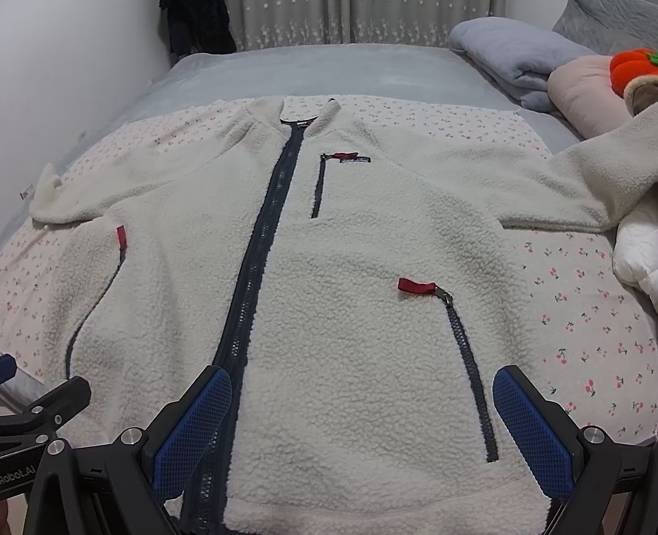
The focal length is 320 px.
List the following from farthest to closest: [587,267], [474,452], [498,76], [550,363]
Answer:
[498,76], [587,267], [550,363], [474,452]

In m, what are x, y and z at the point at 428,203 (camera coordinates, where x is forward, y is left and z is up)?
(0.377, -0.123, 0.080)

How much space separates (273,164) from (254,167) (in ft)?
0.096

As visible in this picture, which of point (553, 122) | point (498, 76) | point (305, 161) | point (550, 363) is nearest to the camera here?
point (550, 363)

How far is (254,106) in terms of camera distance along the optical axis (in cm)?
52.5

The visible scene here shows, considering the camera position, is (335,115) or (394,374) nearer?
(394,374)

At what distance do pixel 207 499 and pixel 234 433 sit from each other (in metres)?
0.057

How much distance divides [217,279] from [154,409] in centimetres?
16.7

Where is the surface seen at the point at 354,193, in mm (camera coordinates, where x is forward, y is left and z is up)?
(406, -33, 97)

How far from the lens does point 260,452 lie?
0.184 meters

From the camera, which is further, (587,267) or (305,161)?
(305,161)

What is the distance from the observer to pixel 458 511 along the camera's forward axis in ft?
0.548

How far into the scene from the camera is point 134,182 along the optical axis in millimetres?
477

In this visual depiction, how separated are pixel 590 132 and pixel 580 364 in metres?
0.616

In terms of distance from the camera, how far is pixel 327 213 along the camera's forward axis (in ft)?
1.237

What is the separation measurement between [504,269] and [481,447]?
162 millimetres

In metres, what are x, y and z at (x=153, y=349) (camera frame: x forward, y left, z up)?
(0.210, 0.135, -0.061)

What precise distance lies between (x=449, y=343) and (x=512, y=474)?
129 millimetres

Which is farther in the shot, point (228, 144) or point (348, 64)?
point (348, 64)

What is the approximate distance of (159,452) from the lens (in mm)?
60

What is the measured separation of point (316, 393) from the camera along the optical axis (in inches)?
9.35

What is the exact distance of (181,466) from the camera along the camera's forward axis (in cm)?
6.7

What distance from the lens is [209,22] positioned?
64.01 inches
